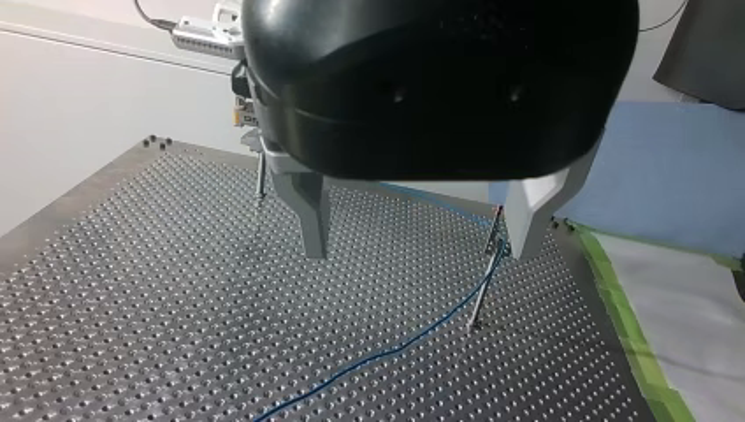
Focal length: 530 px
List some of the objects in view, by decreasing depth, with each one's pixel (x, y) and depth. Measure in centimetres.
metal post: [260, 178], 86.5 cm
green tape: [666, 405], 60.8 cm

